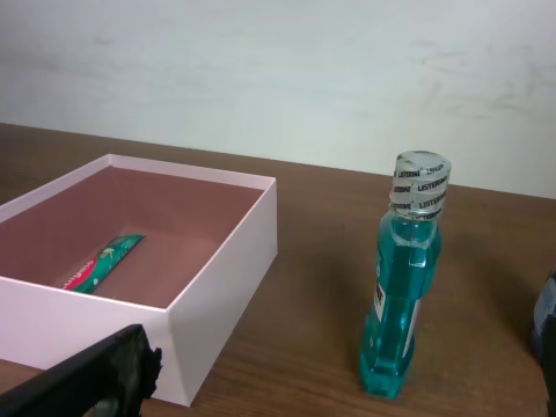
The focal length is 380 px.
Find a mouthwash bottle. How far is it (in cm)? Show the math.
Location: (409, 242)
Endpoints: (375, 269), (432, 278)
Span in the image = sqrt((432 - 375)^2 + (278 - 269)^2) = 58 px
Physical span: about 3.4 cm
Depth = focal length * physical span / span in the image = 380 * 3.4 / 58 = 22.3 cm
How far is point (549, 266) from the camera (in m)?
0.43
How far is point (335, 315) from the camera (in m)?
0.34
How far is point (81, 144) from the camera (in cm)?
67.4
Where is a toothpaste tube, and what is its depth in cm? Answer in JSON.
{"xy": [82, 283], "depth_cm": 34.5}
